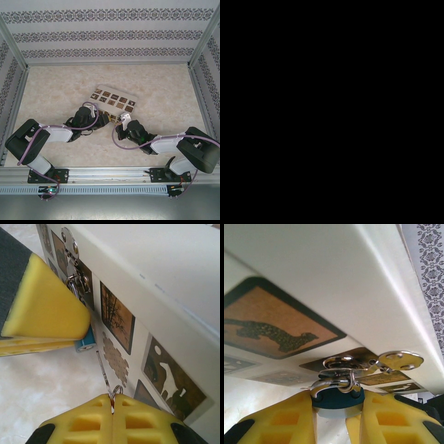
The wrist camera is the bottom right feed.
From where the picture was taken, the surface at 271,395 is about 5.7 inches away.
The photo places the surface at 246,400 at a depth of 5.0 inches.
The photo places the teal-bodied padlock at 337,400 at a depth of 3.2 inches.
From the camera's viewpoint, the farther of the surface at 268,422 and the surface at 272,400 is the surface at 272,400.
